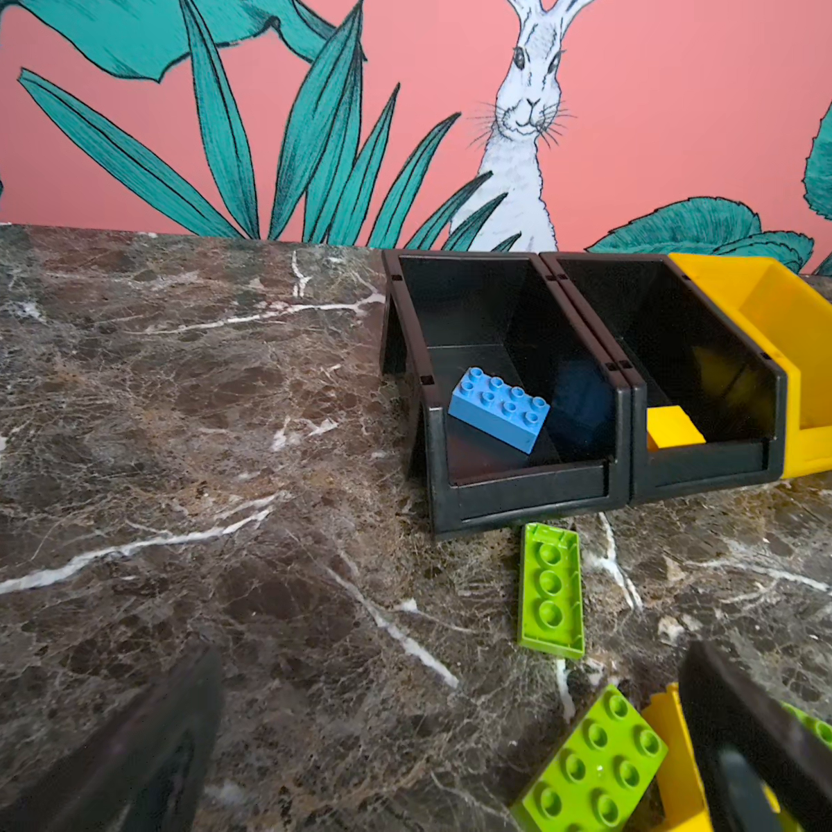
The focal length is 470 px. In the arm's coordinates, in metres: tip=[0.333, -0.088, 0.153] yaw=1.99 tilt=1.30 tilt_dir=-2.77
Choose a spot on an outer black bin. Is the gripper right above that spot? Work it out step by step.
Outer black bin: pixel (475, 310)
Spot straight below the gripper: (383, 809)
Offset right in the image ~ 0.044 m
Offset up in the image ~ 0.281 m
Image right, in the arm's axes = (cos(yaw), sin(yaw)) = (cos(1.99), sin(1.99)) = (-0.407, 0.913)
Image up, in the arm's axes = (-sin(yaw), cos(yaw)) = (-0.913, -0.407)
Move = offset right * image right + offset up * image up = 0.044 * (-0.407, 0.913) + 0.281 * (-0.913, -0.407) = (-0.274, -0.074) m
Target = tip + move = (0.333, -0.088) + (-0.274, -0.074) = (0.059, -0.162) m
Length of the move = sqrt((-0.274)**2 + (-0.074)**2) = 0.284 m
Lined up (within 0.02 m)? 0.284 >= 0.02, so no
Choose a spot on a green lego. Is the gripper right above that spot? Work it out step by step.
Green lego: pixel (550, 584)
Spot straight below the gripper: (383, 809)
Offset right in the image ~ 0.082 m
Offset up in the image ~ 0.090 m
Image right, in the arm's axes = (cos(yaw), sin(yaw)) = (cos(1.99), sin(1.99)) = (-0.407, 0.913)
Image up, in the arm's axes = (-sin(yaw), cos(yaw)) = (-0.913, -0.407)
Move = offset right * image right + offset up * image up = 0.082 * (-0.407, 0.913) + 0.090 * (-0.913, -0.407) = (-0.116, 0.038) m
Target = tip + move = (0.333, -0.088) + (-0.116, 0.038) = (0.217, -0.050) m
Length of the move = sqrt((-0.116)**2 + 0.038**2) = 0.122 m
Lined up (within 0.02 m)? 0.122 >= 0.02, so no
